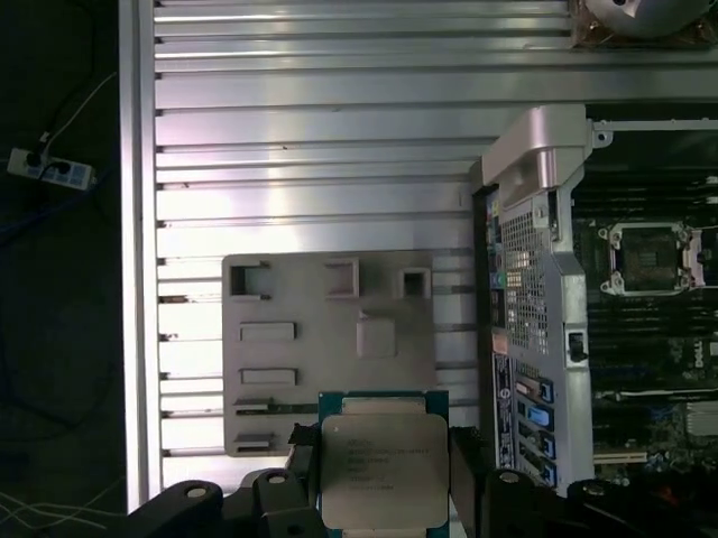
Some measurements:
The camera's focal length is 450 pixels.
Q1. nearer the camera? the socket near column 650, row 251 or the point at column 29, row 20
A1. socket near column 650, row 251

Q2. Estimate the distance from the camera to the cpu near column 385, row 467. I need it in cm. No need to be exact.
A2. 14

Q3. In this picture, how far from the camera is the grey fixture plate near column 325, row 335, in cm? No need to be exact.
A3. 46

